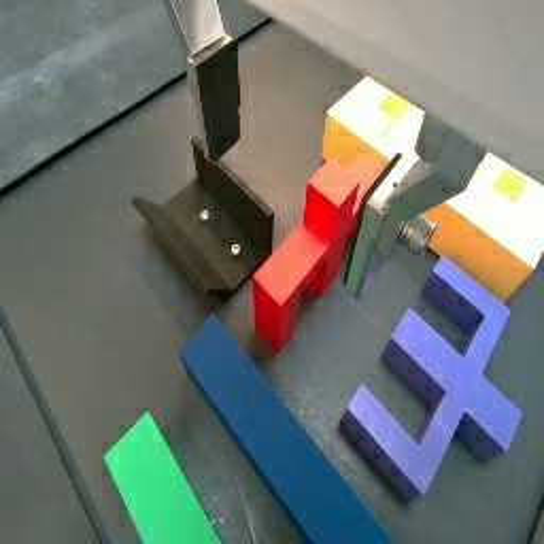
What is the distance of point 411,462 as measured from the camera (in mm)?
240

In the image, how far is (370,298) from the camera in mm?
333

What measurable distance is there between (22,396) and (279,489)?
22.0 cm

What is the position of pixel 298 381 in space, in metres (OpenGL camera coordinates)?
(0.029, -0.074, -0.296)

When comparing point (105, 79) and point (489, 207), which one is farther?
point (105, 79)

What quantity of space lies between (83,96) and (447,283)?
0.485 metres

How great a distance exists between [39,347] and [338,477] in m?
0.279

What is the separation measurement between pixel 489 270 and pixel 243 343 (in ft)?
0.797

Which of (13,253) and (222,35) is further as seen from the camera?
(13,253)

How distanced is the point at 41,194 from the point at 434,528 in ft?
1.542

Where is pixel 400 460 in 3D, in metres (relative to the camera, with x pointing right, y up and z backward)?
(0.098, -0.103, -0.240)

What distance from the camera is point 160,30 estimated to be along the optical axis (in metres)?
0.529

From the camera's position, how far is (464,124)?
62 mm

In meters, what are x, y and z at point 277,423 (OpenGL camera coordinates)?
(0.008, -0.084, -0.244)

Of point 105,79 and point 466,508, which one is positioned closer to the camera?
point 466,508

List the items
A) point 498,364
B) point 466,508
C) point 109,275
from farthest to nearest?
point 109,275
point 498,364
point 466,508

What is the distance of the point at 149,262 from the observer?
0.350 m

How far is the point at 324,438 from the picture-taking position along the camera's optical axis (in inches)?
10.86

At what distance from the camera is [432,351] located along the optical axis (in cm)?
27.7

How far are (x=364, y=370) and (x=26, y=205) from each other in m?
0.398

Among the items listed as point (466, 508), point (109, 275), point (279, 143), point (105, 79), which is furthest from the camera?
point (105, 79)

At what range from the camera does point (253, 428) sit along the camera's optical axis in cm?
24.2

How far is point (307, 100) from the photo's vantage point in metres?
0.474
